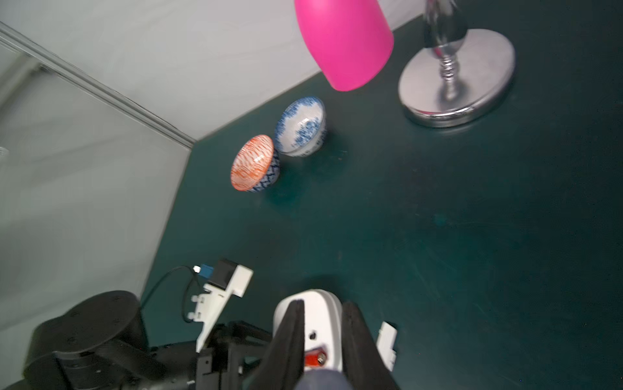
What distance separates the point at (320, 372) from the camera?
64 millimetres.
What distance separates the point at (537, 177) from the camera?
236 millimetres.
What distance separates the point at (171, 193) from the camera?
728 millimetres.
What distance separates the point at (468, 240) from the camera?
246 millimetres.
